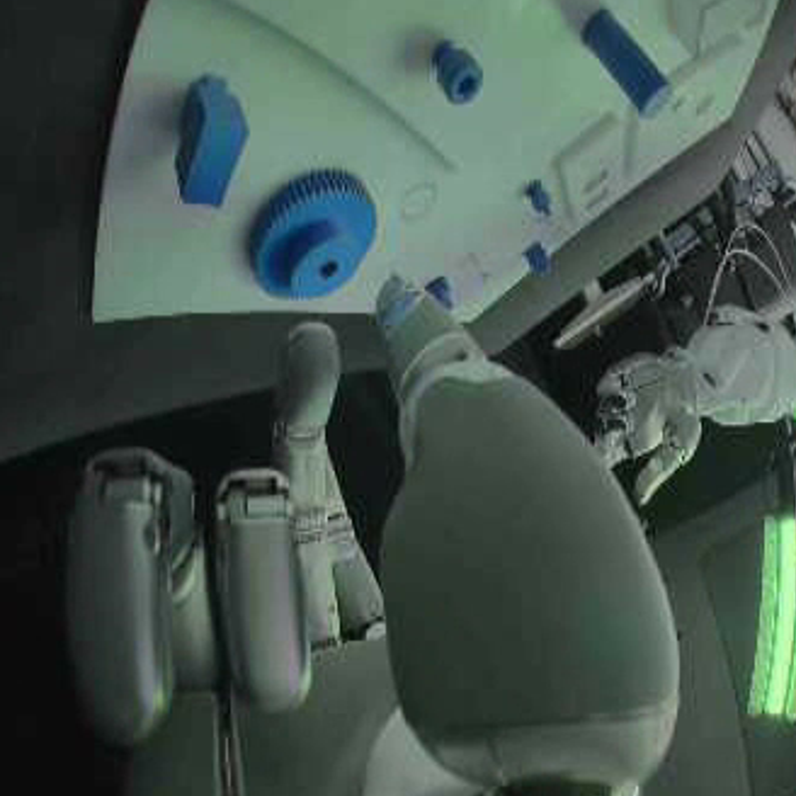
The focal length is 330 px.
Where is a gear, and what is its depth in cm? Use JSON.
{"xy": [316, 231], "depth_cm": 12.2}
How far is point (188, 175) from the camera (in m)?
0.064
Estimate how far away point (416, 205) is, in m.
0.164
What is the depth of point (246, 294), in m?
0.156
